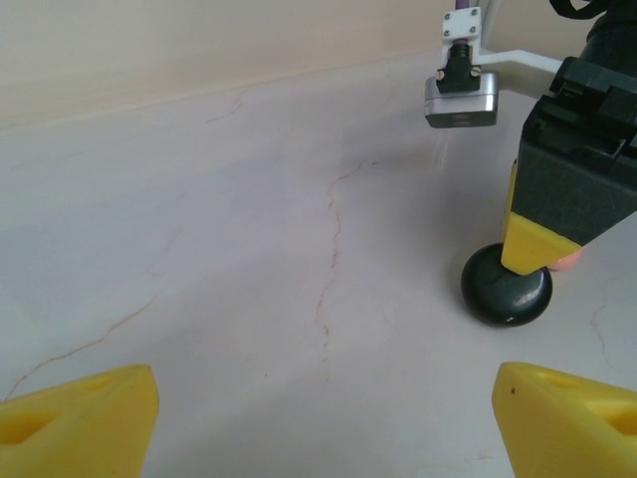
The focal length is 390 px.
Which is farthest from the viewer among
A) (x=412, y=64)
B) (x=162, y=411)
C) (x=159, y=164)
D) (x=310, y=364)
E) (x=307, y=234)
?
(x=412, y=64)

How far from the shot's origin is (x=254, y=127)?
16.19 inches

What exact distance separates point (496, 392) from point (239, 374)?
0.142 m

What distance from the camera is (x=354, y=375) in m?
0.207

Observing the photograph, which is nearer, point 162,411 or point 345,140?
point 162,411

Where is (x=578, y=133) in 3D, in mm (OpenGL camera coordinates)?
(122, 48, -182)

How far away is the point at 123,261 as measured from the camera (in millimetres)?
261

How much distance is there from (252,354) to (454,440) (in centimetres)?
11.0

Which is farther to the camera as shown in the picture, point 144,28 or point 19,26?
point 144,28

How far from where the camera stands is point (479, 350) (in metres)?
0.221

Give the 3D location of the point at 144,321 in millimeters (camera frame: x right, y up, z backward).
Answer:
(-102, -49, -226)

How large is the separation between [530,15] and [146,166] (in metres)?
0.650

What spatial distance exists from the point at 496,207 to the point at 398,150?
0.366 ft

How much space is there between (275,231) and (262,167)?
0.290 feet

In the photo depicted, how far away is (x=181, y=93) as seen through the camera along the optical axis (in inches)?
18.94

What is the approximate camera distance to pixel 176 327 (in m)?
0.224

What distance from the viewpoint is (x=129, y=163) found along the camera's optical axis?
1.150ft

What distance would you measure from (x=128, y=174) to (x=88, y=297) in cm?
13.7

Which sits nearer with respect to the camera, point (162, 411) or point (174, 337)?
point (162, 411)

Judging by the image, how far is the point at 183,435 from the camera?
181 mm

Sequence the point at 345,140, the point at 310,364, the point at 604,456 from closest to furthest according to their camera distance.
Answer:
the point at 604,456, the point at 310,364, the point at 345,140

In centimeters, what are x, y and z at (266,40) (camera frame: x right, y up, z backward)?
(-7.0, 25.7, -50.8)

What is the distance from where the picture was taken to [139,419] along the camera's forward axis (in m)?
0.089
